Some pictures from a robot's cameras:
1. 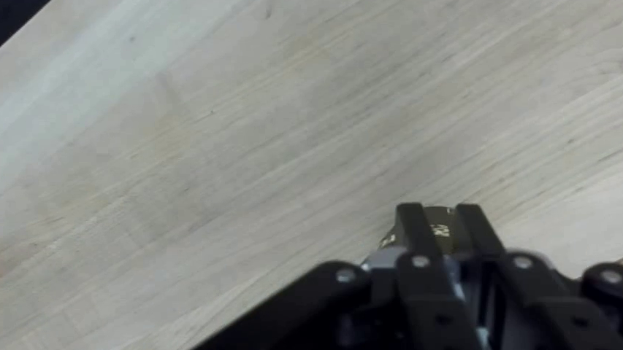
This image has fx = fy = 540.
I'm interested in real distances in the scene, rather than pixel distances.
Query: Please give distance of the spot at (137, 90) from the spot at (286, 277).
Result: approximately 13.7 centimeters
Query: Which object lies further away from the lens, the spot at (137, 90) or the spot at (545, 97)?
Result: the spot at (137, 90)
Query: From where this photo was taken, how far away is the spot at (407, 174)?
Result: approximately 28.2 centimeters
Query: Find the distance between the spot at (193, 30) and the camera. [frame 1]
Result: approximately 29.3 centimeters
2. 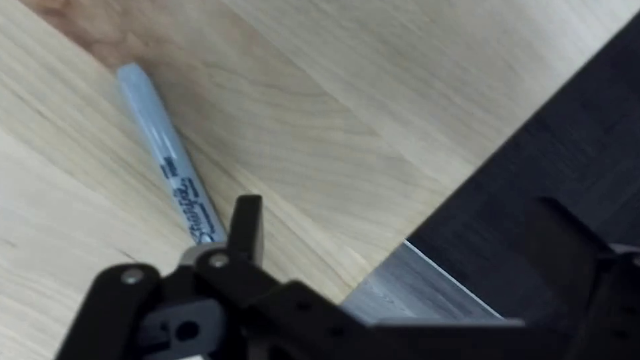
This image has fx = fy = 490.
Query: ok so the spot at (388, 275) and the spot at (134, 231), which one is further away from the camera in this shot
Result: the spot at (388, 275)
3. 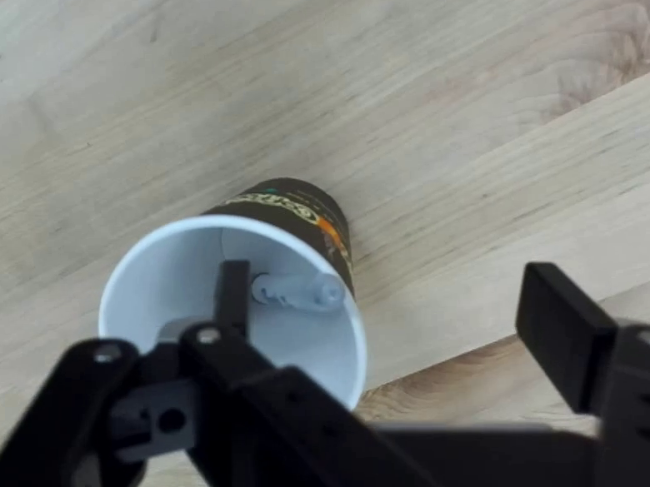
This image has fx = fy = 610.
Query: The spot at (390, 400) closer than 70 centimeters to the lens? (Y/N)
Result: Y
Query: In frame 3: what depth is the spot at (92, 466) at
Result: approximately 8.8 centimeters
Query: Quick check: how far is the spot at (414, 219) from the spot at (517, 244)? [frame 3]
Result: approximately 4.7 centimeters
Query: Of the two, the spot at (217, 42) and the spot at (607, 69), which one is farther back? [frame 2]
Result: the spot at (607, 69)
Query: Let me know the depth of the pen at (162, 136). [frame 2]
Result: approximately 16.4 centimeters
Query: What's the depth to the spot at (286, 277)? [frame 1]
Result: approximately 31.8 centimeters
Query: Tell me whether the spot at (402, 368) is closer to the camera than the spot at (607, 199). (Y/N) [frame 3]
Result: N
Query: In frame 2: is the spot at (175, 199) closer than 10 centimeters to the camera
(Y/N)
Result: N
